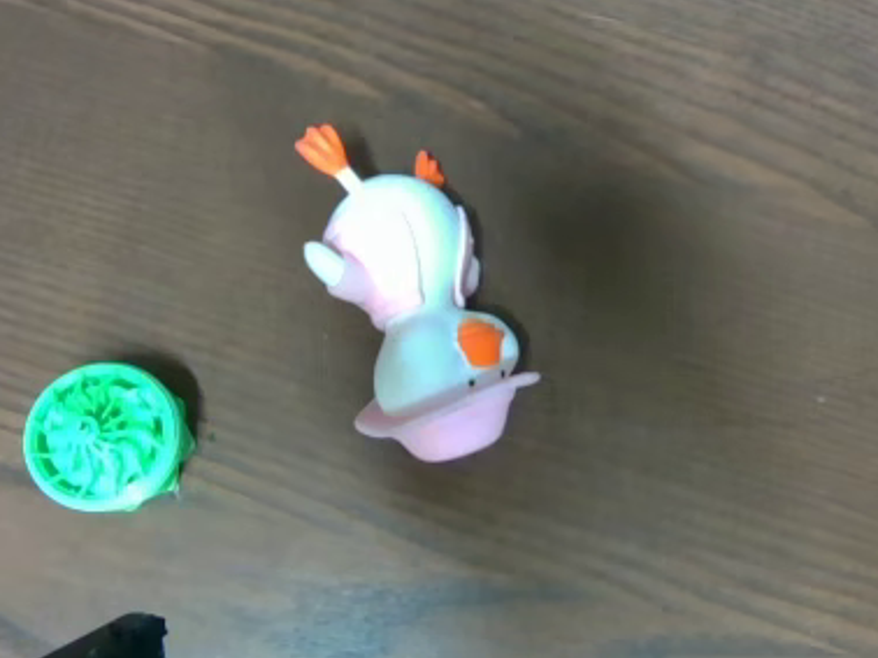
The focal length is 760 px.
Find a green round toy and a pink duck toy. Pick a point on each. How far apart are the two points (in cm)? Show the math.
Green round toy: at (108, 442), depth ≈ 25.7 cm
Pink duck toy: at (391, 261), depth ≈ 26.0 cm
Difference in the image plane ≈ 11.5 cm
Depth difference = 26.0 - 25.7 = 0.3 cm
Total distance = sqrt(difference in the image plane^2 + depth difference^2) = sqrt(11.5^2 + 0.3^2) = 11.5 cm
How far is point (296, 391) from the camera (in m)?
0.295
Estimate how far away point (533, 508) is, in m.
0.294
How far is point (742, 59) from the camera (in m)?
0.347
